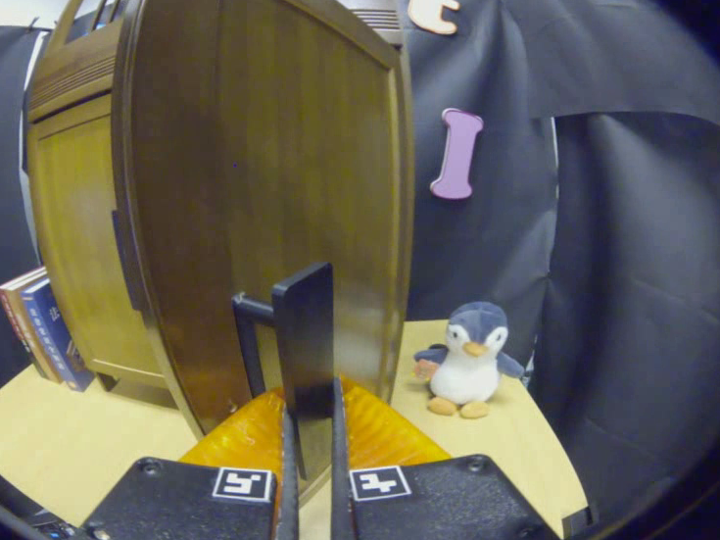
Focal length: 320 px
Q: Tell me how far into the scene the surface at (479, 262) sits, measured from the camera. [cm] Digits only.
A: 66.4
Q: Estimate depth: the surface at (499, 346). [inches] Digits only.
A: 12.4
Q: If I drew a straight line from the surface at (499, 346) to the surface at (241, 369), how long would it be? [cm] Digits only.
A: 28.5
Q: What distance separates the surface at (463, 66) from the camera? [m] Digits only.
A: 0.511
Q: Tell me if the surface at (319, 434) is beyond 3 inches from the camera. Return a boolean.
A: True
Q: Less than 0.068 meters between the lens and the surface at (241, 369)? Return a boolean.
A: False
